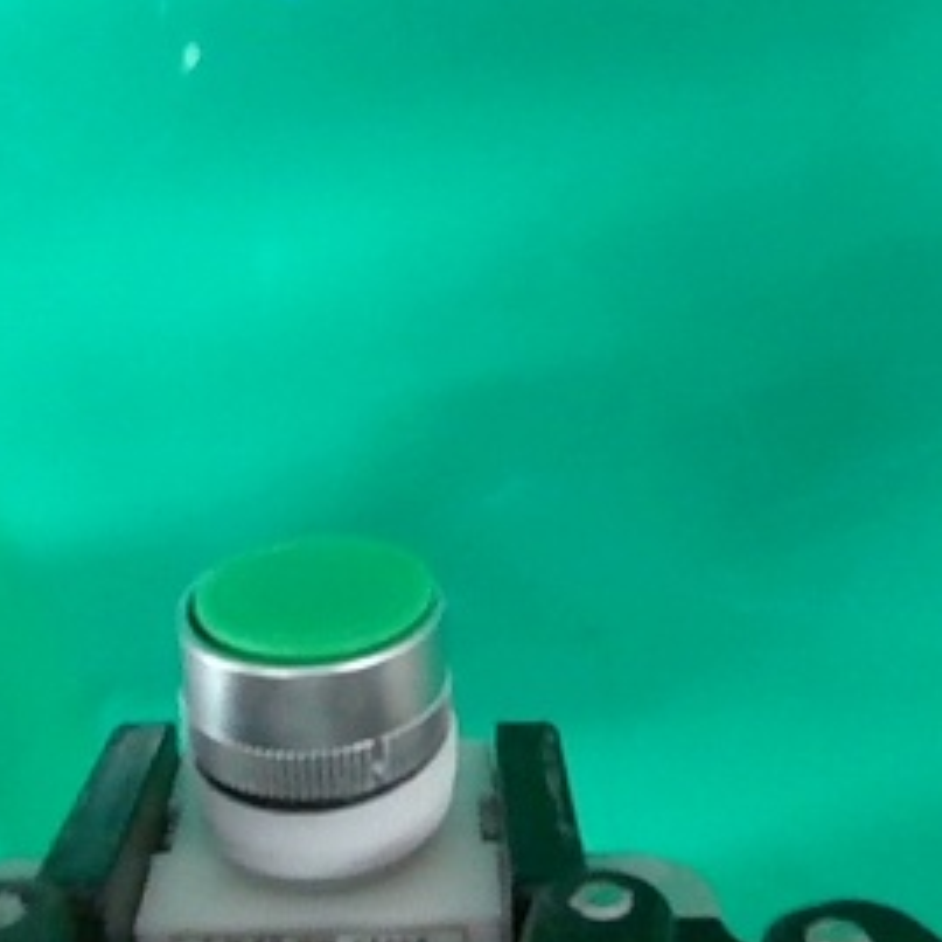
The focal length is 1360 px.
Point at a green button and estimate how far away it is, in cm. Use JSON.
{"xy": [323, 597], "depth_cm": 14.3}
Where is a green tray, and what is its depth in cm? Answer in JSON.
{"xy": [758, 78], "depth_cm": 19.2}
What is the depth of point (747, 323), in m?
0.204
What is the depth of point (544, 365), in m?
0.204
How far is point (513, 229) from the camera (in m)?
0.197
